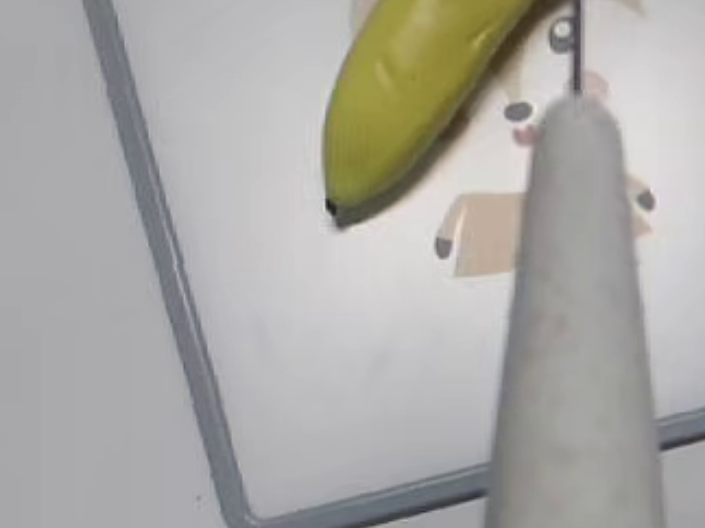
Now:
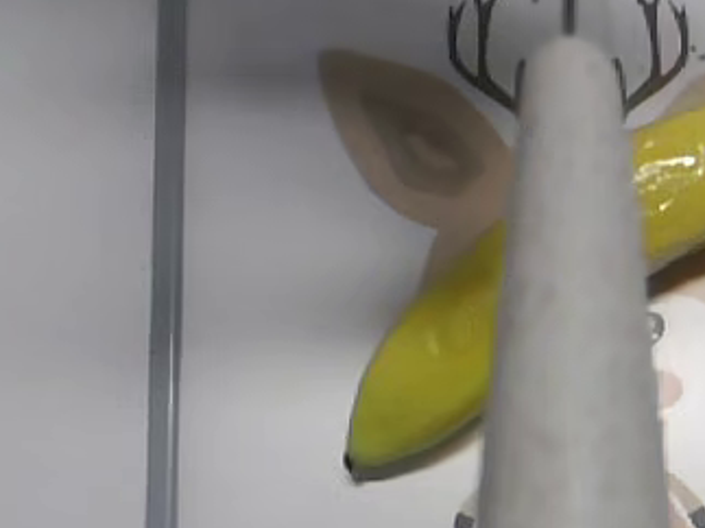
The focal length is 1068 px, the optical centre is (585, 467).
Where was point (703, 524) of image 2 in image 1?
[650, 205]
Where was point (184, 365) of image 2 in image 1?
[155, 151]
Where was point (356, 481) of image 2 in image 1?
[339, 225]
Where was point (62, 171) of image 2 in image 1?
out of view
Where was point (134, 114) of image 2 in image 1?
out of view
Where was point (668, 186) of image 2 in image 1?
out of view
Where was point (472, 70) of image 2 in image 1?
out of view
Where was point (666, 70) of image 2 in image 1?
out of view
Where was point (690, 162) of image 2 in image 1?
out of view
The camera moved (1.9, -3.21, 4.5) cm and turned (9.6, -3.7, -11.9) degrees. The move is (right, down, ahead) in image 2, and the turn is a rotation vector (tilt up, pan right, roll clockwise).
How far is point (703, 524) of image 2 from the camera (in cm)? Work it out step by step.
In image 1: (650, 205)
Lens distortion: small
Without the rotation = (650, 205) rotated by (-9.6, 3.7, 11.9) degrees = (750, 412)
Disparity in y = 412 − 524 = -112 px
Pixels from centre = 412 − 467 = -55 px
Depth = (focal length × move down − pixels from centre × move ahead) ÷ disparity = (1068 × (-3.21) − (-55) × 4.5) ÷ (-112) = (-3428.28 − (-247.5)) ÷ (-112) = -3180.78 ÷ (-112) = 28.4 cm
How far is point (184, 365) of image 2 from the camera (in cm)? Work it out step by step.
In image 1: (155, 151)
Lens distortion: small
Without the rotation = (155, 151) rotated by (-9.6, 3.7, 11.9) degrees = (299, 272)
Disparity in x = 299 − 184 = 115 px
Pixels from centre = 299 − 585 = -286 px
Depth = (focal length × move right − pixels from centre × move ahead) ÷ disparity = (1068 × 1.9 − (-286) × 4.5) ÷ 115 = (2029.2 − (-1287)) ÷ 115 = 3316.2 ÷ 115 = 28.8 cm
